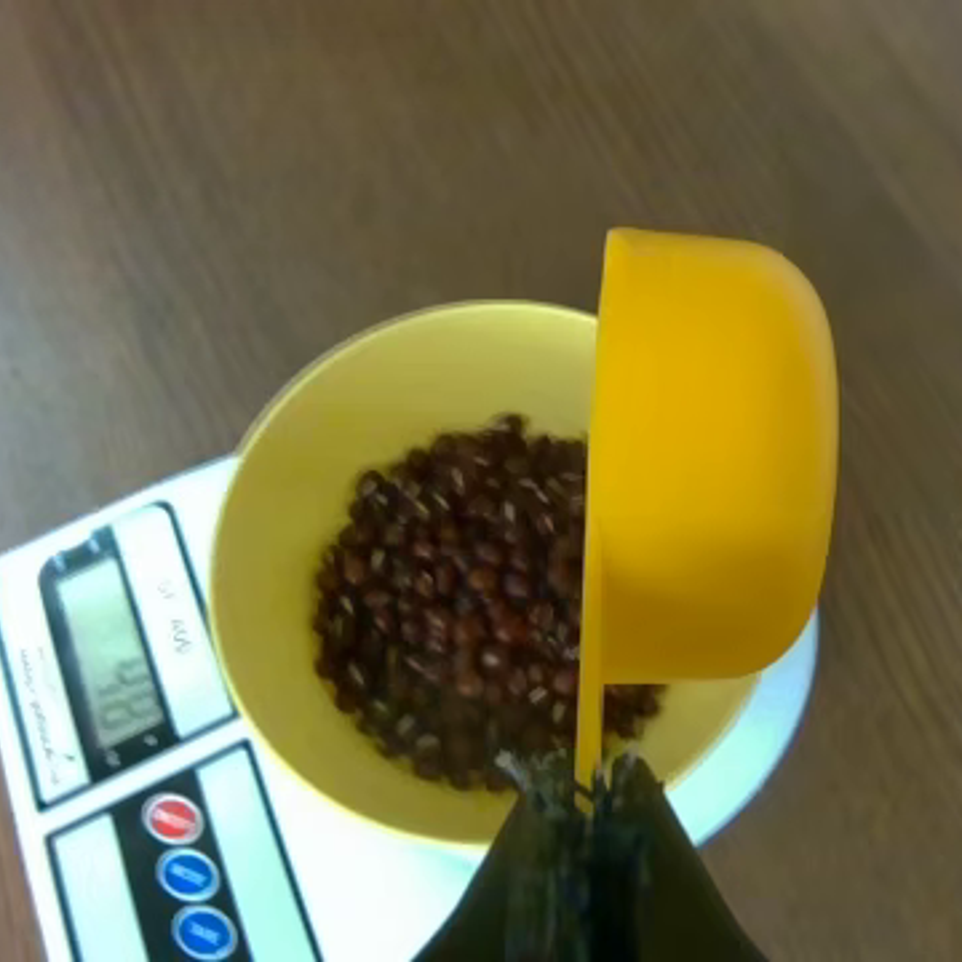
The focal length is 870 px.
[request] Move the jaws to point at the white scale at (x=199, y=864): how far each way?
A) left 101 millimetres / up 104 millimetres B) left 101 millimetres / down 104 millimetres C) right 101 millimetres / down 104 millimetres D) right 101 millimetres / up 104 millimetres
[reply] B) left 101 millimetres / down 104 millimetres
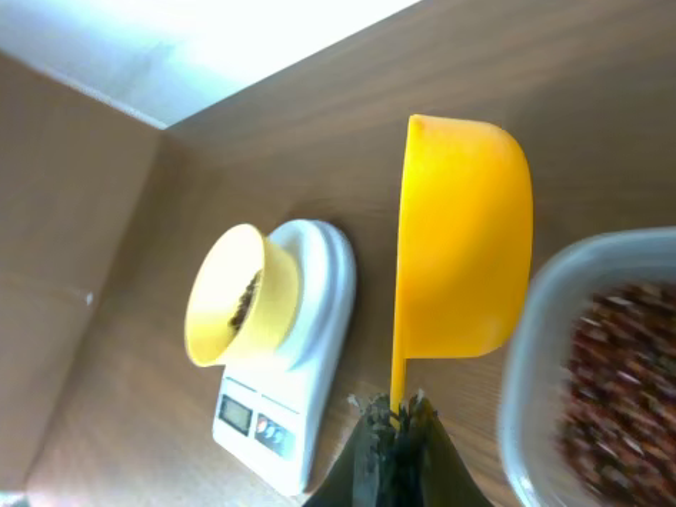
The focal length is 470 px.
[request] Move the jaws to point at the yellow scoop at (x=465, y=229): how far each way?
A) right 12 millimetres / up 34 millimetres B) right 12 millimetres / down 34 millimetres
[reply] A) right 12 millimetres / up 34 millimetres
